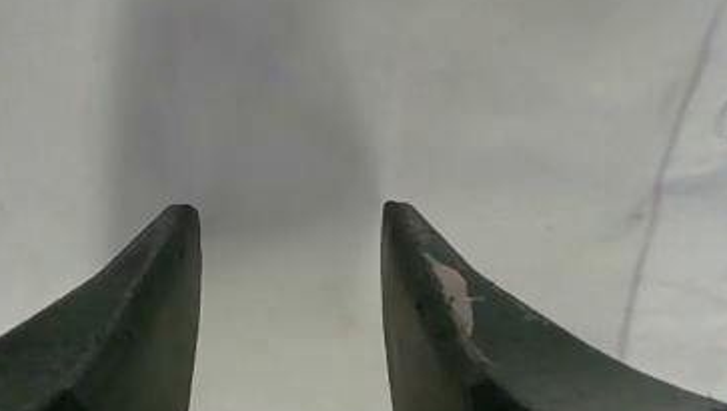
**Question:** The surface at (657, 279) to the surface at (25, 401), how far? A rough figure will do. Answer in a sentence.
**Answer:** A straight line from the surface at (657, 279) to the surface at (25, 401) would be 15 cm long.

**Question:** Estimate depth: the surface at (5, 25). A rough figure will do. Answer in a sentence.
**Answer:** The surface at (5, 25) is at a depth of 17 cm.

**Question:** Work out how far the surface at (691, 297) is from the camera's viewpoint. A rough figure will do. Answer in a sentence.
**Answer:** Measured from the camera, the surface at (691, 297) is 19 cm away.

**Question:** Say whether the surface at (25, 401) is located less than 5 cm from the camera that shot this. Answer yes or no.
**Answer:** no

**Question:** What depth does the camera see the surface at (657, 279) at? A rough figure will do. Answer in a sentence.
**Answer:** From where the picture was taken, the surface at (657, 279) is about 19 cm away.

**Question:** I'm wondering how far the surface at (7, 129) is from the surface at (327, 77). A rough figure will do. Answer in a sentence.
**Answer:** The real-world distance between the surface at (327, 77) and the surface at (7, 129) is approximately 7 cm.

**Question:** Using depth, how far is the surface at (691, 297) from the surface at (5, 25)? A rough figure will do. Reply in plain English.
**Answer:** Straight-line distance, the surface at (691, 297) to the surface at (5, 25): 16 cm.

